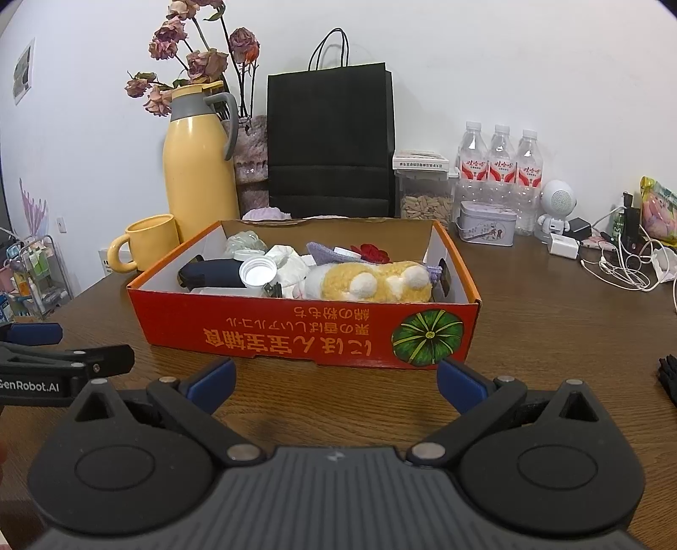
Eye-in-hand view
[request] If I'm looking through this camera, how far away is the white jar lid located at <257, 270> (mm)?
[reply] approximately 341 mm
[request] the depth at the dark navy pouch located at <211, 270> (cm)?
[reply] approximately 33.5 cm
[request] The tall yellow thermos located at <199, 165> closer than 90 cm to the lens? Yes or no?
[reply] yes
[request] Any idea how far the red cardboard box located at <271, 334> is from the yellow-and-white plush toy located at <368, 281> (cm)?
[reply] approximately 9.3 cm
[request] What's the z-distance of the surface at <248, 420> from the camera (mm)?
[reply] approximately 218 mm
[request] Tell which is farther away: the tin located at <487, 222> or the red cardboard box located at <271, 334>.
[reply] the tin
